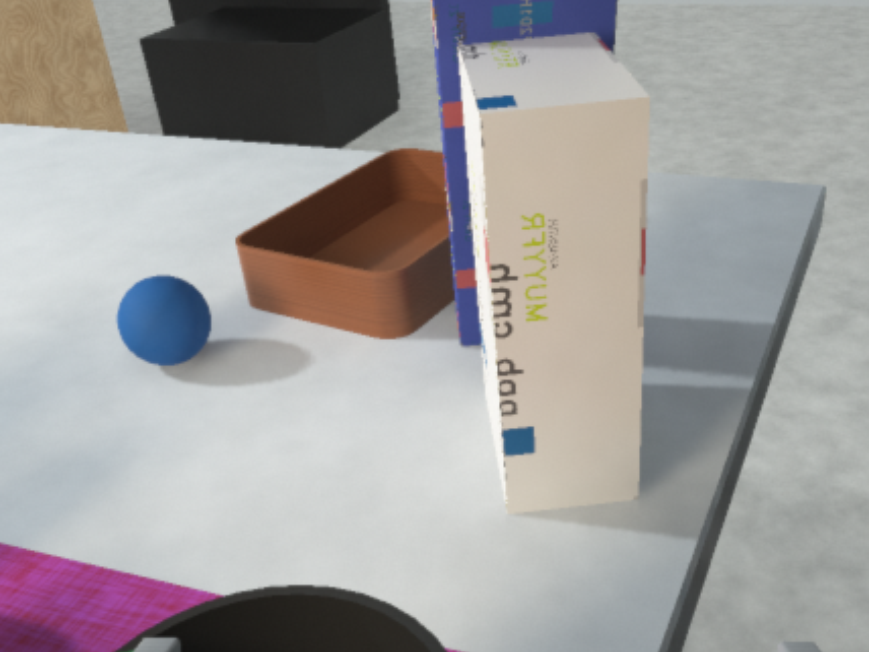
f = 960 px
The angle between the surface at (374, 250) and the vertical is 90 degrees.
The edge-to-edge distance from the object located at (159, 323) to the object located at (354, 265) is 4 cm.
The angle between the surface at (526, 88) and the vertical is 90 degrees.
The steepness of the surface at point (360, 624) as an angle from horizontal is 80 degrees.
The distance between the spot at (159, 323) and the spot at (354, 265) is 13 cm.
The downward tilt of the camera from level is 28 degrees.
